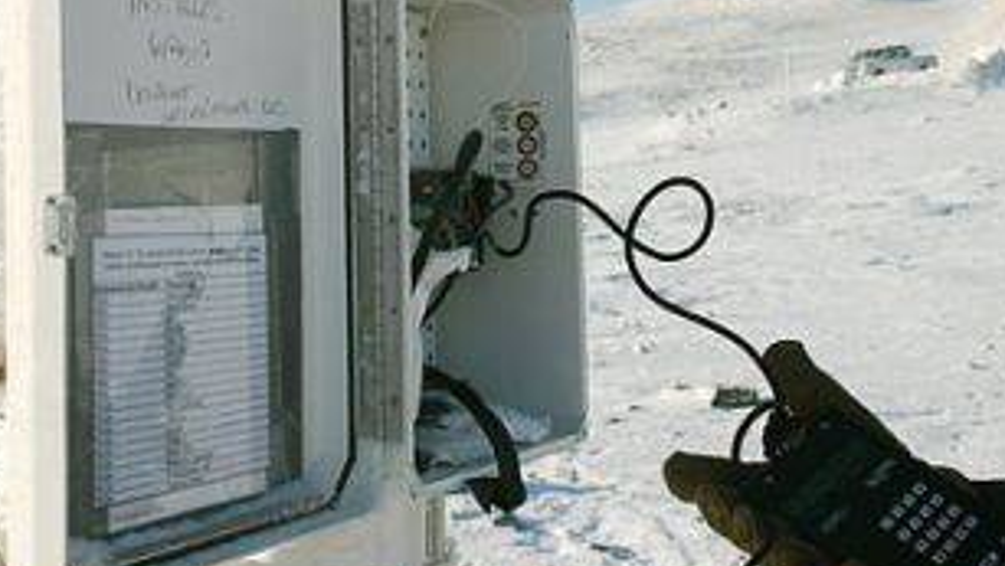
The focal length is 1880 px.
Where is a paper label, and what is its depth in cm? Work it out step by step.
Location: (181, 358)
Endpoints: (171, 515), (184, 207)
Span in pixels = √((184 − 171)² + (515 − 207)²) = 308 px
Actual span ≈ 17.4 cm
Distance = focal length × actual span ÷ span in pixels = 1880 × 17.4 ÷ 308 = 106.2 cm
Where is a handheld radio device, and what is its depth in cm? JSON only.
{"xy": [885, 512], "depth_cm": 124.2}
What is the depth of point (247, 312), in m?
1.11
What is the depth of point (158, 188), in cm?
104.6
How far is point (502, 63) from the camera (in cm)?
152.0
